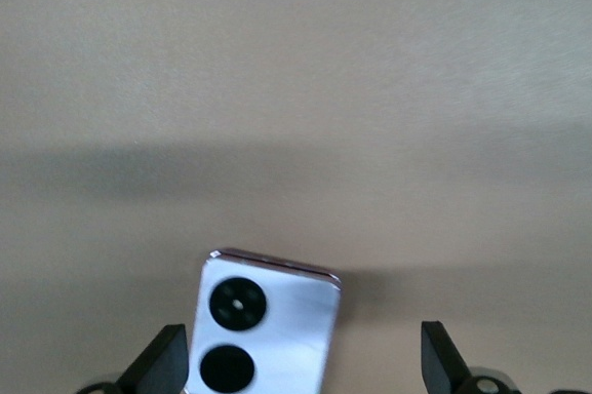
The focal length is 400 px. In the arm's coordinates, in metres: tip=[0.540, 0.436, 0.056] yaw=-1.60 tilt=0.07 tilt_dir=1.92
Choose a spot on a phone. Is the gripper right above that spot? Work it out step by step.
Phone: at (265, 309)
Going straight down, the gripper lands at: (314, 290)
Gap right in the picture ≈ -0.026 m
Gap up in the picture ≈ -0.010 m
Picture right, in the arm's axes = (cos(yaw), sin(yaw)) = (cos(-1.60), sin(-1.60)) = (-0.029, -1.000)
Picture up, in the arm's axes = (-sin(yaw), cos(yaw)) = (1.000, -0.029)
Move = gap right · picture right + gap up · picture up = -0.026 · (-0.029, -1.000) + (-0.010) · (1.000, -0.029) = (-0.009, 0.026) m
New position = tip + move = (0.540, 0.436) + (-0.009, 0.026) = (0.531, 0.462) m
Length of the move = √((-0.009)² + 0.026²) = 0.028 m
Lined up (within 0.02 m)? 0.028 ≥ 0.02, so no
